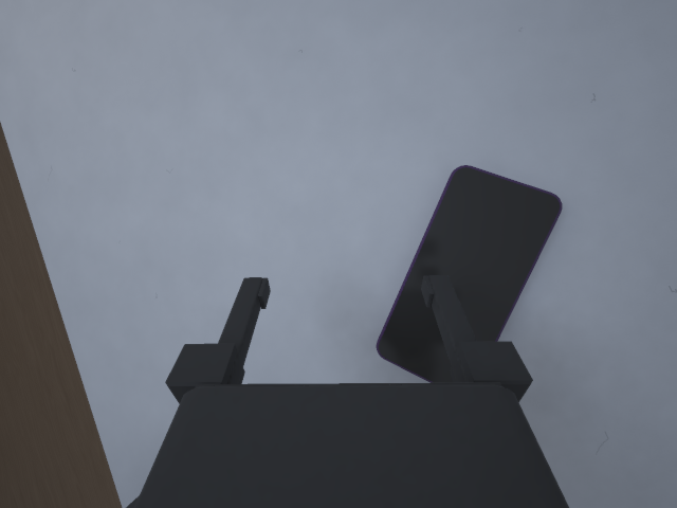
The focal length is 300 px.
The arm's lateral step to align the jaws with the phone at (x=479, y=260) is 9.3 cm to the right.
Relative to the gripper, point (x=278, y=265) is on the left.
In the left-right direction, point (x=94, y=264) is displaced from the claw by 25.2 cm to the left.
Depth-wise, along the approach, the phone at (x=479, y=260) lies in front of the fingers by 3.3 cm.
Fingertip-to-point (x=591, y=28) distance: 23.0 cm.
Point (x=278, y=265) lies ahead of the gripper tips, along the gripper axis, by 6.7 cm.
